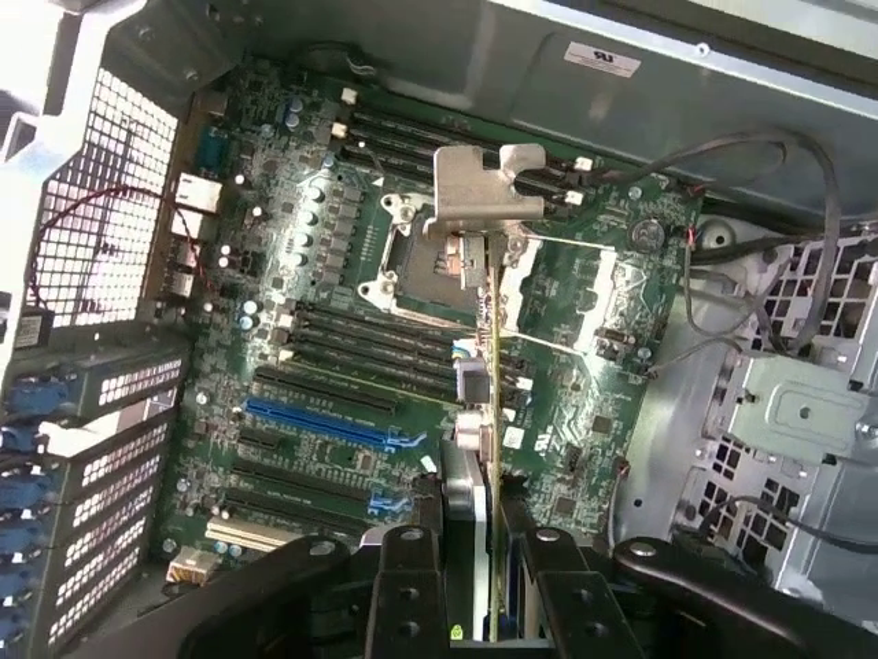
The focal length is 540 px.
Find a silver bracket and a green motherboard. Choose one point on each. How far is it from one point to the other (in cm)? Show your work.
Silver bracket: pixel (476, 198), depth ≈ 13.4 cm
Green motherboard: pixel (321, 404), depth ≈ 34.0 cm
Difference across the image ≈ 11.3 cm
Depth difference = 34.0 − 13.4 = 20.6 cm
Distance = √(difference across the image² + depth difference²) = √(11.3² + 20.6²) = 23.5 cm
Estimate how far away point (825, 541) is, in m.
0.276
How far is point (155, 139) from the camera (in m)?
0.271
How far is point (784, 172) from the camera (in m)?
0.275
